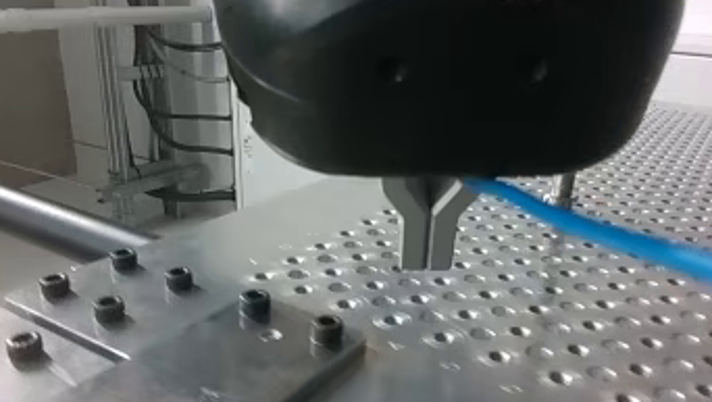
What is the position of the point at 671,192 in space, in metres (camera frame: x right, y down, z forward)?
(0.196, -0.005, 0.387)

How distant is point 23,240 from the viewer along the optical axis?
399 mm

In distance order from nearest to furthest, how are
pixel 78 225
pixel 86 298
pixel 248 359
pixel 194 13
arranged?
pixel 248 359, pixel 86 298, pixel 78 225, pixel 194 13

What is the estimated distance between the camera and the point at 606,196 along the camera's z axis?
0.38 m

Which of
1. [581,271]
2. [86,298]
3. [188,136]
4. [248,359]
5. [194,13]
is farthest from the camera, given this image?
[188,136]

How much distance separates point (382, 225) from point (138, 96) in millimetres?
1918

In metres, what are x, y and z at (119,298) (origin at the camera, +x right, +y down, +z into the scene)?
(-0.081, 0.034, 0.220)

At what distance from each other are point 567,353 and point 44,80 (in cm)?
258.3

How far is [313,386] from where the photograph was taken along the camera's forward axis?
18.1cm

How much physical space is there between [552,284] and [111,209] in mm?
2152

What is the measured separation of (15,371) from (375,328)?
4.33 inches

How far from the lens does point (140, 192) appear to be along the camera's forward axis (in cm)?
208.8

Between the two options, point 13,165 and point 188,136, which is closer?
point 188,136

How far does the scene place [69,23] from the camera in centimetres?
176.0

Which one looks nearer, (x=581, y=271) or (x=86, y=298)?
(x=86, y=298)

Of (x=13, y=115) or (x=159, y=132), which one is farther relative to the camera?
(x=13, y=115)

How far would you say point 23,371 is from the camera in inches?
7.32

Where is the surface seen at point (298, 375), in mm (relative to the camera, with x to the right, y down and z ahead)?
(-17, 50, 181)

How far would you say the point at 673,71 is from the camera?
1.12 meters

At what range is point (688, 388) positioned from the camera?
18.9cm

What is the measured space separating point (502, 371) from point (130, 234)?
23.8 centimetres

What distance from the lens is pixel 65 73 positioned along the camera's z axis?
246.4 cm

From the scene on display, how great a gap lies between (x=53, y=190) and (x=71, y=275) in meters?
2.42
